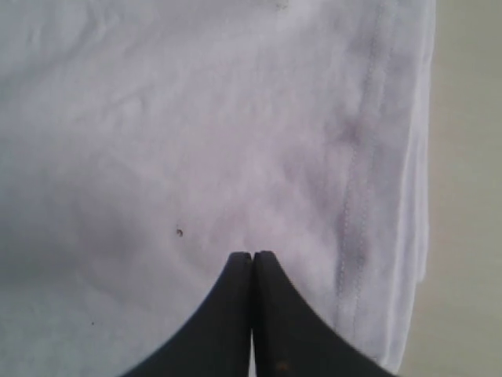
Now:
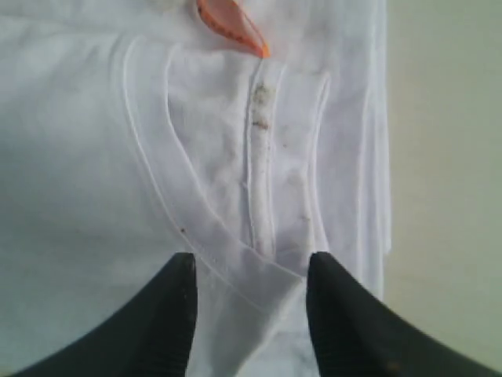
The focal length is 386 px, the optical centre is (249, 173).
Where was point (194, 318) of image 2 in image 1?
on the gripper
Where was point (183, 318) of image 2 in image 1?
on the gripper
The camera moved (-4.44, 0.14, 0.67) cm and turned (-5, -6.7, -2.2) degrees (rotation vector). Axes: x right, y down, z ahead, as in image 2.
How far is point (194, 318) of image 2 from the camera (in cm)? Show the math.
Match in image 1: it moves with the camera, so can't triangulate
Depth by eye ≈ 11.3 cm
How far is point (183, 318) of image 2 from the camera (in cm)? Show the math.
Match in image 1: it moves with the camera, so can't triangulate
Depth by eye ≈ 9.9 cm
